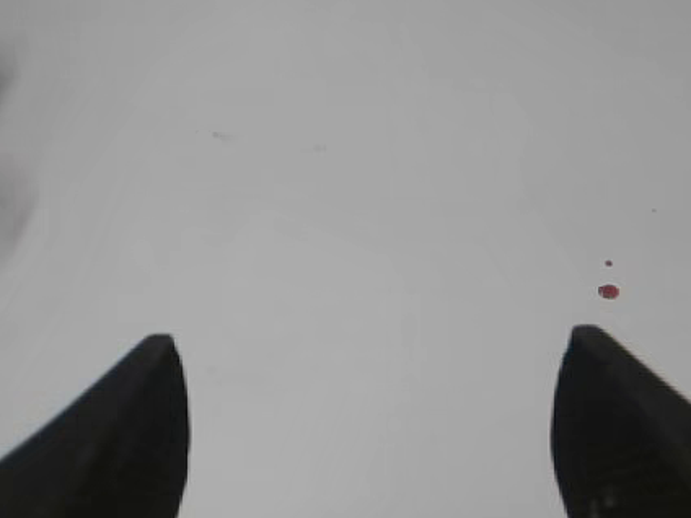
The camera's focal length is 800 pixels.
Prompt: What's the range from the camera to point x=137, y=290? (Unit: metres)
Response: 0.406 metres

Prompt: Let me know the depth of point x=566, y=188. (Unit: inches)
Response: 16.8 inches

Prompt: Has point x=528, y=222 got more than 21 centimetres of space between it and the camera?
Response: yes

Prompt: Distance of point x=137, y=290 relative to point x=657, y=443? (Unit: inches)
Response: 13.6 inches

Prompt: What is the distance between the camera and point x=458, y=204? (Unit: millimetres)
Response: 425 millimetres

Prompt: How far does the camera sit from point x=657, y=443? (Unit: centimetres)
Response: 8.9 centimetres

